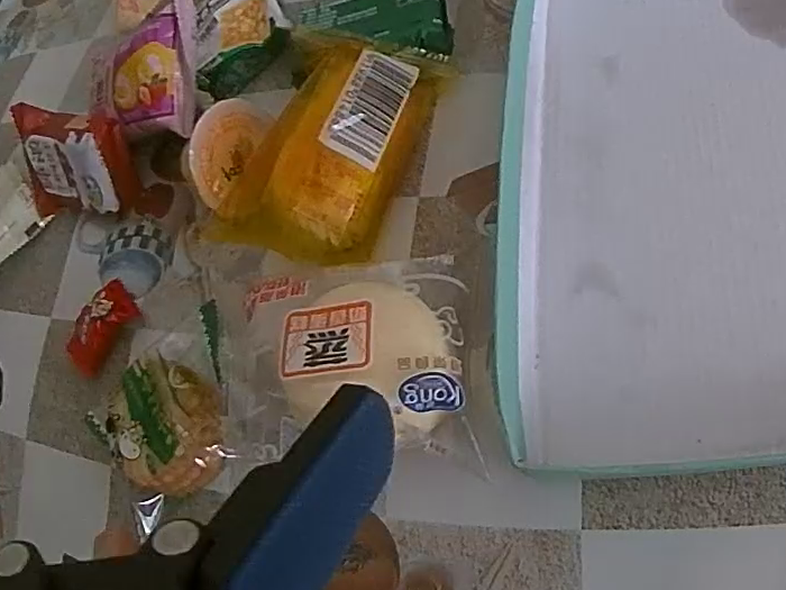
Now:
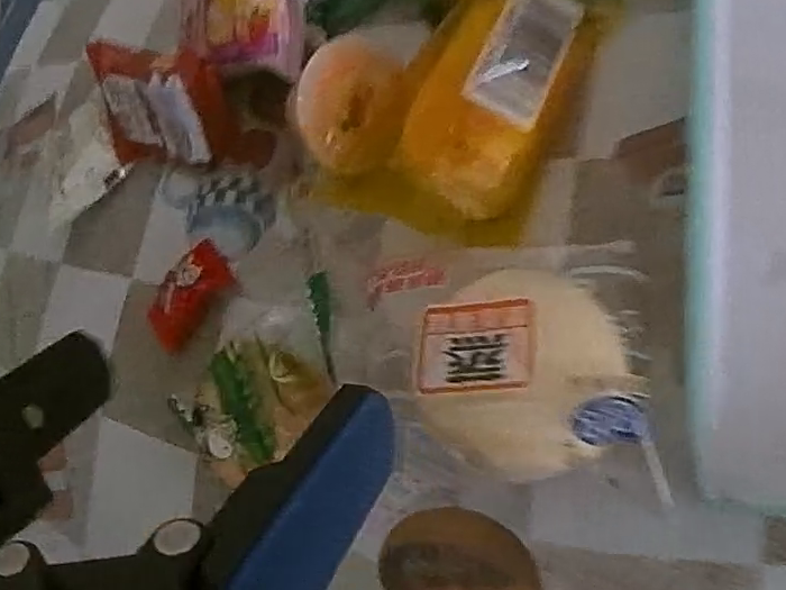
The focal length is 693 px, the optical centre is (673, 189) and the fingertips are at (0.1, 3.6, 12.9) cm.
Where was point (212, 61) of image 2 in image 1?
[119, 122]
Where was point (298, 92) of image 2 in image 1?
[190, 147]
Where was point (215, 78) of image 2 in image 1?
[121, 138]
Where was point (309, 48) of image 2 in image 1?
[199, 110]
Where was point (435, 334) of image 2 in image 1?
[295, 331]
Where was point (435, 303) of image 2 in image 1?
[296, 309]
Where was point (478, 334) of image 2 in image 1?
[329, 329]
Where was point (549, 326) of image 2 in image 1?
[384, 321]
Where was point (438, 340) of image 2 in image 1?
[298, 335]
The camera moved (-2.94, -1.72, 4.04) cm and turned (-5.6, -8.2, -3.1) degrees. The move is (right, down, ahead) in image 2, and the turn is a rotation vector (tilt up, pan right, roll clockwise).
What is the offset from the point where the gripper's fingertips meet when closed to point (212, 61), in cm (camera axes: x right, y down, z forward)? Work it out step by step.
Same point in image 1: (119, 122)
Lens distortion: too large to triangulate
Depth ≈ 22.7 cm
Right of the camera ≈ -18.3 cm
Down from the camera ≈ -5.1 cm
From the fingertips = (right, down, depth) − fingertips = (-18.3, -5.1, 22.7) − (0.1, 3.6, 12.9) = (-18.4, -8.7, 9.8) cm
Between the fingers? no
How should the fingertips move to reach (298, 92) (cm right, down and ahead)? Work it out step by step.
Same point in image 1: (190, 147)
Lens distortion: too large to triangulate
Depth ≈ 20.3 cm
Right of the camera ≈ -12.4 cm
Down from the camera ≈ -3.2 cm
From the fingertips = (right, down, depth) − fingertips = (-12.4, -3.2, 20.3) − (0.1, 3.6, 12.9) = (-12.5, -6.8, 7.4) cm
Between the fingers? no
